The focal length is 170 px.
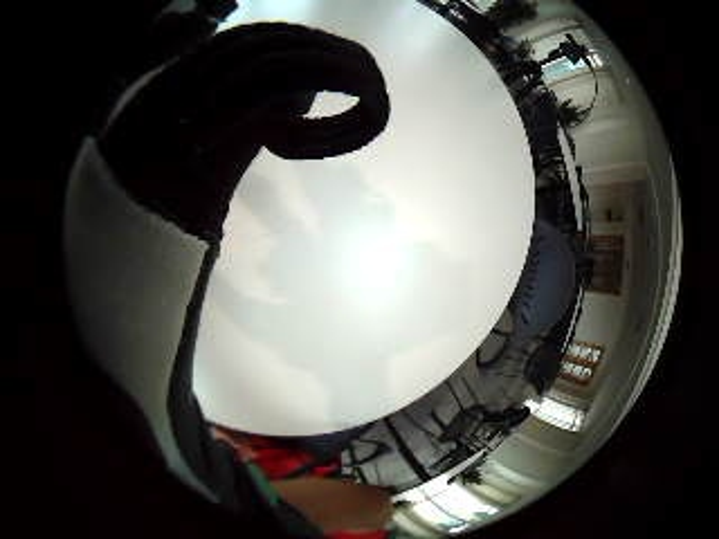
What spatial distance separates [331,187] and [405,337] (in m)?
0.173

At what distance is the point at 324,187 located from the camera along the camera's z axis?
14.0 cm

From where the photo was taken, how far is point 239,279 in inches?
4.99

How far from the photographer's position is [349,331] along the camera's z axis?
157 millimetres

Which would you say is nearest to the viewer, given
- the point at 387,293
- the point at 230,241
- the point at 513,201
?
the point at 230,241

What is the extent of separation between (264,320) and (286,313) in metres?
0.023

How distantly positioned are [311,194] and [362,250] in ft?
0.226

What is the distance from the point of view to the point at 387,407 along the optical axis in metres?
0.174

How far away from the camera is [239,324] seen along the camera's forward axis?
12.8cm

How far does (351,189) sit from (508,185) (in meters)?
0.284

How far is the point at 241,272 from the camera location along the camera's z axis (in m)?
0.127

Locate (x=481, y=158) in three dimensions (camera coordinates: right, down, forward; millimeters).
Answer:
(173, -150, 194)

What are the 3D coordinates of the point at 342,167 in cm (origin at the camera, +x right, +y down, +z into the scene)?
(-2.0, -8.4, 14.2)

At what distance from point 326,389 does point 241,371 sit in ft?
0.304

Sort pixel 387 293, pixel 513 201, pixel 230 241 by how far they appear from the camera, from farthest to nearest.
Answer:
pixel 513 201
pixel 387 293
pixel 230 241

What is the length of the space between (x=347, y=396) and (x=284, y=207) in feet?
0.676

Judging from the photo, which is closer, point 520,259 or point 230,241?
point 230,241

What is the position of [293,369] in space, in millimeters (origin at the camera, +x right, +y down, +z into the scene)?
(-71, 110, 141)

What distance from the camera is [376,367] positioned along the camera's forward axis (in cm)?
16.7

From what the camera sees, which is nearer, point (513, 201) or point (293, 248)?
point (293, 248)

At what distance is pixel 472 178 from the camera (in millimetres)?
192

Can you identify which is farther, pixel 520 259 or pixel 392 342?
pixel 520 259

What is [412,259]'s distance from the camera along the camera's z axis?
0.175m
